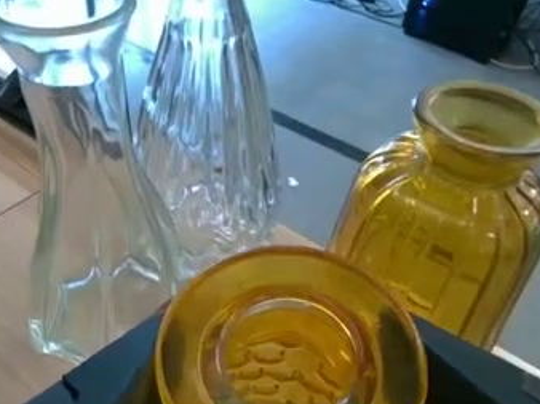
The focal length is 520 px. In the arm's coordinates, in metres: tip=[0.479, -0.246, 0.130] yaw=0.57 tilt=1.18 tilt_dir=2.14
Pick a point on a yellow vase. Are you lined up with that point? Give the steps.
Yellow vase: at (443, 224)
Spot straight below the gripper: (280, 335)
Error right in the picture ≈ 0.046 m
Error up in the picture ≈ 0.038 m
Picture right, in the arm's axes = (cos(yaw), sin(yaw)) = (cos(0.57), sin(0.57)) = (0.842, 0.540)
Picture up, in the arm's axes = (-sin(yaw), cos(yaw)) = (-0.540, 0.842)
Move = error right · picture right + error up · picture up = 0.046 · (0.842, 0.540) + 0.038 · (-0.540, 0.842) = (0.018, 0.057) m
New position = tip + move = (0.479, -0.246) + (0.018, 0.057) = (0.497, -0.189) m
Distance to move = √(0.018² + 0.057²) = 0.060 m
Lined up (within 0.02 m)? 0.060 ≥ 0.02, so no
